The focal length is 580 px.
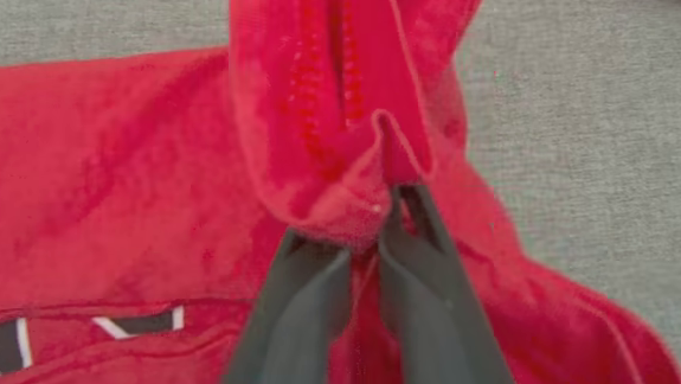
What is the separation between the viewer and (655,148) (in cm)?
20.2

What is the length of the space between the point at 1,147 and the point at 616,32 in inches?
8.26

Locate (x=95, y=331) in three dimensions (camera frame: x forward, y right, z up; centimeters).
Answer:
(17.3, -7.0, -3.9)

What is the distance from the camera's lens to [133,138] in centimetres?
17.4

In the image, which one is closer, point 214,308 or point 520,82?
point 214,308

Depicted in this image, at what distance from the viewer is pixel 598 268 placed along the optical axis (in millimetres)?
194

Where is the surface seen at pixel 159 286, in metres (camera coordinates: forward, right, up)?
(0.171, -0.052, -0.027)

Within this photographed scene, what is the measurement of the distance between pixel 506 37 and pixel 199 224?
0.124m

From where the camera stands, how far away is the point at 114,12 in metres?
0.194

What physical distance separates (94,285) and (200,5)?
0.097m

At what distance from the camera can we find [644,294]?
0.194 meters

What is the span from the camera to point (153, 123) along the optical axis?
0.575 feet

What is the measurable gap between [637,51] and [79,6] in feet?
0.655

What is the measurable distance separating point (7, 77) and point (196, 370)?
106mm

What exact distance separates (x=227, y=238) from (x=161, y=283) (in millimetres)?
22

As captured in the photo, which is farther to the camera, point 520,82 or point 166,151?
point 520,82

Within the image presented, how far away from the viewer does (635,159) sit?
201 mm

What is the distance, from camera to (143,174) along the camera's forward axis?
174mm

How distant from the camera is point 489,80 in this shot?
0.201 metres

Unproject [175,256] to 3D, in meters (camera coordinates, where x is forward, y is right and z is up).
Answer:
(0.172, -0.048, -0.018)
